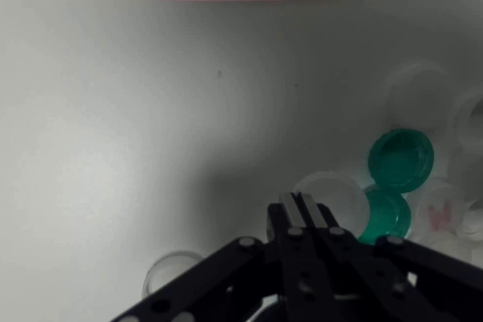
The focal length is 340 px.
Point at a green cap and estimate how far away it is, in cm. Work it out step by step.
Pixel: (402, 152)
Endpoints: (370, 151), (431, 168)
Apparent size = √((431 - 370)² + (168 - 151)²) = 63 px
Real size ≈ 4.2 cm
Distance from the camera = focal length × real size / apparent size = 340 × 4.2 / 63 = 22.7 cm
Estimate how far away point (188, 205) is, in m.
0.203
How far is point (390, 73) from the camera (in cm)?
20.9
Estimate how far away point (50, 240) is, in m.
0.193
